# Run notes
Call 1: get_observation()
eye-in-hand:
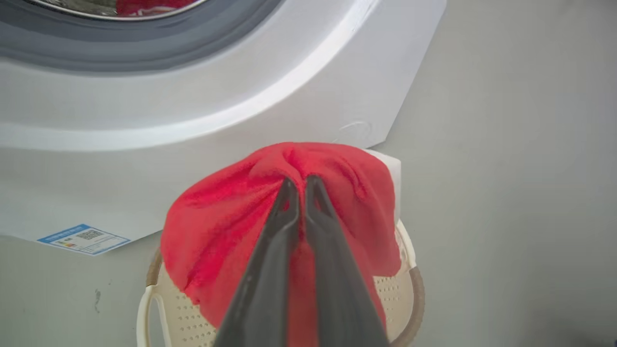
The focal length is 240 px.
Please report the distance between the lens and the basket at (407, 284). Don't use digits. eleven inches
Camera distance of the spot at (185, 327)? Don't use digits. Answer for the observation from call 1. eleven inches
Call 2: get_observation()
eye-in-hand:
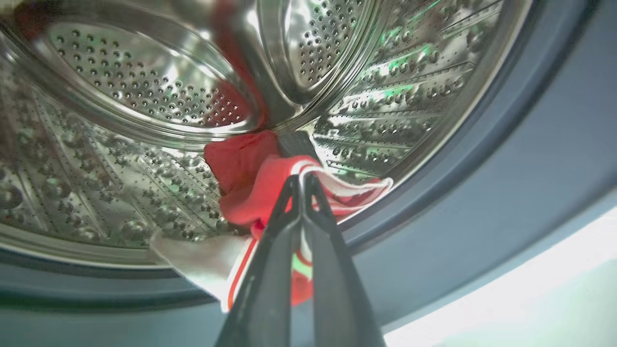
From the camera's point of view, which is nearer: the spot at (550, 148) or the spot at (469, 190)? the spot at (550, 148)
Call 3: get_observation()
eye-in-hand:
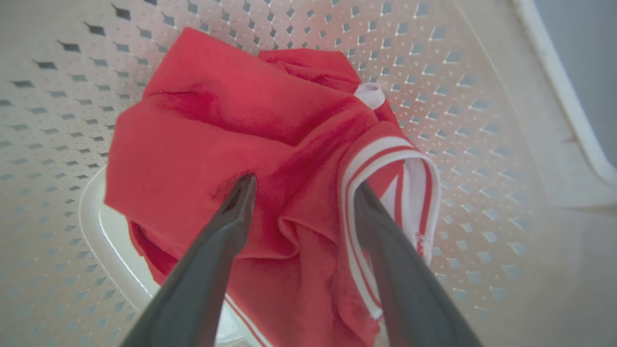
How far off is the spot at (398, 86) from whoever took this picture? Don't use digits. seven inches
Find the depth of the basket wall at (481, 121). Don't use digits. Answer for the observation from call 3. five inches
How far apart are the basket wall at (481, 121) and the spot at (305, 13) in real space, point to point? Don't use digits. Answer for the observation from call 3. five inches
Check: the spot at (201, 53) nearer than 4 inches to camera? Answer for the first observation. no
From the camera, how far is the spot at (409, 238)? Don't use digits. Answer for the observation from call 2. seven inches
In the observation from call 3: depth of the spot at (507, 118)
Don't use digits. four inches
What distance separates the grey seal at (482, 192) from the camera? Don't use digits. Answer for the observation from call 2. six inches
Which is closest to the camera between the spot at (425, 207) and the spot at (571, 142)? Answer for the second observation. the spot at (571, 142)
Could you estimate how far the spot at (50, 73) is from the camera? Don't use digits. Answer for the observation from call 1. seven inches
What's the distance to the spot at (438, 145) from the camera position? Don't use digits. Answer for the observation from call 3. six inches
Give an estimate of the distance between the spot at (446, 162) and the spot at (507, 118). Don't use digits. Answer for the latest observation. two inches
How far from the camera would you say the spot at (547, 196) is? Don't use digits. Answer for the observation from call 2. five inches
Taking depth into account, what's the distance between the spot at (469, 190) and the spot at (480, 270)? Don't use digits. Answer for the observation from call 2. two inches
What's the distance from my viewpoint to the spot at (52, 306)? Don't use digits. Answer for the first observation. sixteen inches
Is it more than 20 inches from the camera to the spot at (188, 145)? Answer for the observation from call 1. no
